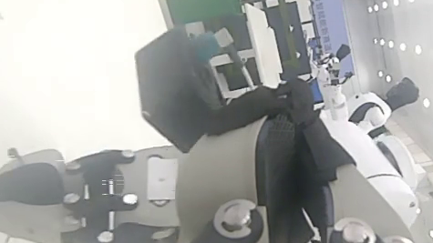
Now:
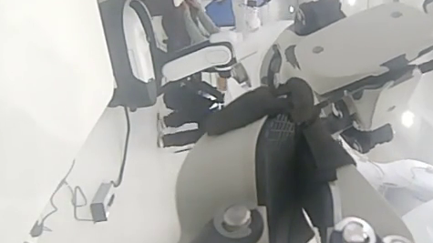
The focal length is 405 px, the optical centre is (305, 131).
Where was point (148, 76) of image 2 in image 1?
hidden
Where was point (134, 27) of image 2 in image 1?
hidden
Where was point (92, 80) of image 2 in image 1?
hidden
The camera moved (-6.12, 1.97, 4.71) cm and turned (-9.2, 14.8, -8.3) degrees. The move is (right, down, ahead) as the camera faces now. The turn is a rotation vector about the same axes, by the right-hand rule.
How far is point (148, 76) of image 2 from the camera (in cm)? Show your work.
In image 1: hidden, so can't triangulate
Depth: about 254.0 cm
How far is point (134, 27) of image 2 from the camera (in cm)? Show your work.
In image 1: hidden, so can't triangulate
Depth: about 242.7 cm
